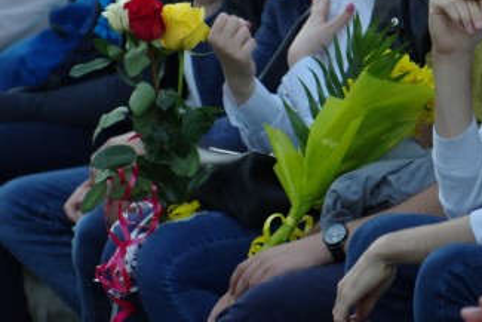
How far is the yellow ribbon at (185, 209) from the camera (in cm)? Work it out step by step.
Edges: (166, 215), (200, 206)
True size ≈ 11.0 cm
Size in pixels = √((200 − 166)² + (215 − 206)²) = 35 px
Focal length ≈ 3320 px
Depth = focal length × true size / size in pixels = 3320 × 11.0 / 35 = 1043.4 cm
